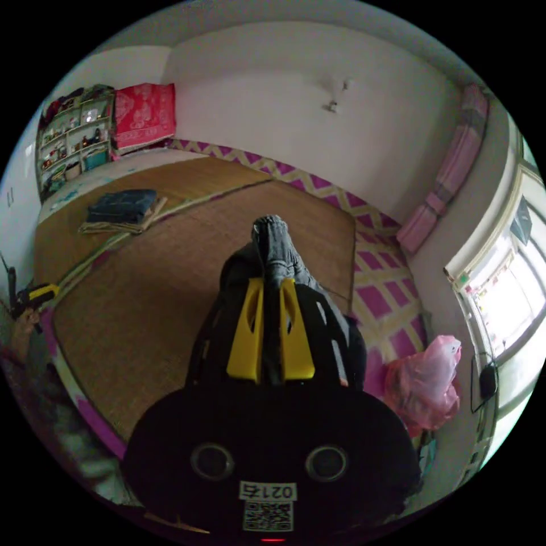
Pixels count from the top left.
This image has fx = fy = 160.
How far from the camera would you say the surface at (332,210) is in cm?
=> Somewhere near 143 centimeters.
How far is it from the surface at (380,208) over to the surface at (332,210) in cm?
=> Best guess: 58 centimeters.
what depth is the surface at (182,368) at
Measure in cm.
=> Approximately 34 centimeters.
